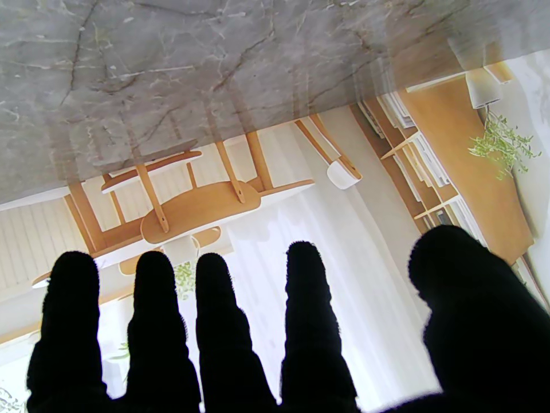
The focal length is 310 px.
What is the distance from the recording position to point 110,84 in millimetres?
220

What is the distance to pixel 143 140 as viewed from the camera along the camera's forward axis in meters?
0.356

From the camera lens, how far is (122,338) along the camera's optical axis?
0.379 m

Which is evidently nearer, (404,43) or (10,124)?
(10,124)

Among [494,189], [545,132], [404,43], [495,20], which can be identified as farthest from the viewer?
[545,132]

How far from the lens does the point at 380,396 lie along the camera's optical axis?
0.424 meters

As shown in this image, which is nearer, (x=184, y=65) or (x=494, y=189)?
(x=184, y=65)

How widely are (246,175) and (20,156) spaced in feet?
0.923

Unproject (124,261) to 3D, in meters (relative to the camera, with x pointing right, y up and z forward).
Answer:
(-0.205, -0.074, 0.406)

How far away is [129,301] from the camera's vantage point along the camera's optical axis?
393 millimetres

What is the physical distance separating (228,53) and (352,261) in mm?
337

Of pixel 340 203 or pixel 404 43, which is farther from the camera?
pixel 340 203

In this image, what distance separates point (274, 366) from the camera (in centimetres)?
40.0

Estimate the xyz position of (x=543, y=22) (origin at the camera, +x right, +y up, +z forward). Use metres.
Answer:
(0.400, 0.275, 0.502)

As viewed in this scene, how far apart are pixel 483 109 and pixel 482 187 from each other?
17.6cm

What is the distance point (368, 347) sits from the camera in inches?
17.29

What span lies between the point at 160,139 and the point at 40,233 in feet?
0.708

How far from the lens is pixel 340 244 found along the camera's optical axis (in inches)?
18.74

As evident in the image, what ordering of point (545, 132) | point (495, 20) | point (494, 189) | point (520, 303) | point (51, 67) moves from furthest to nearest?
point (545, 132) > point (494, 189) > point (495, 20) > point (51, 67) > point (520, 303)

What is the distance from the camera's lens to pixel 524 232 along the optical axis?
0.610 m

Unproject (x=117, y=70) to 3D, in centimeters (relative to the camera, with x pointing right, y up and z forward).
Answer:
(-11.0, 9.5, 20.8)

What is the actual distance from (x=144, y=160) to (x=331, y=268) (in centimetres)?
31.0

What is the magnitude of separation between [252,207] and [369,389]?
11.39 inches
